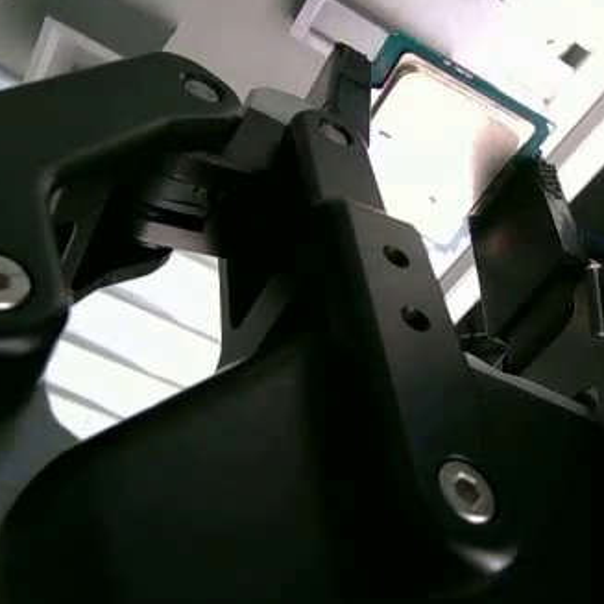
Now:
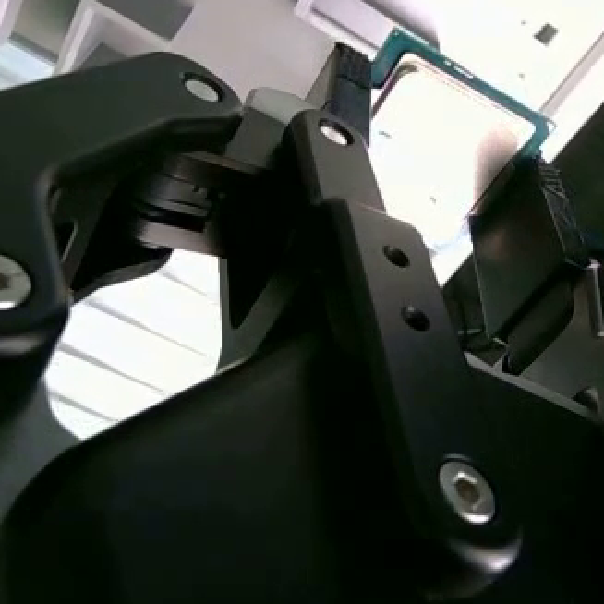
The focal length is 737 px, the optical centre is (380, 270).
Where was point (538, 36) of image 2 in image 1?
[564, 57]
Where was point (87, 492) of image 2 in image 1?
on the gripper
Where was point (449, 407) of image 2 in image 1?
on the gripper
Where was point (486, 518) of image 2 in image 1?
on the gripper
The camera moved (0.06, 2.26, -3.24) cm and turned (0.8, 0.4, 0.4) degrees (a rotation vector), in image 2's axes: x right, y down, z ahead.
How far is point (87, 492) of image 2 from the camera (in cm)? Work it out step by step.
Match in image 1: it moves with the camera, so can't triangulate
Depth by eye ≈ 5.9 cm
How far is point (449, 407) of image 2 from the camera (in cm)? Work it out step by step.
Match in image 1: it moves with the camera, so can't triangulate
Depth by eye ≈ 7.5 cm
